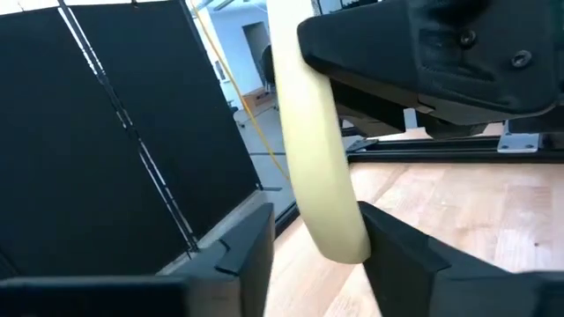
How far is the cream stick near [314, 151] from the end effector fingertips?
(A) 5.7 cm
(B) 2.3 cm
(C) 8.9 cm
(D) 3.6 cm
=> D
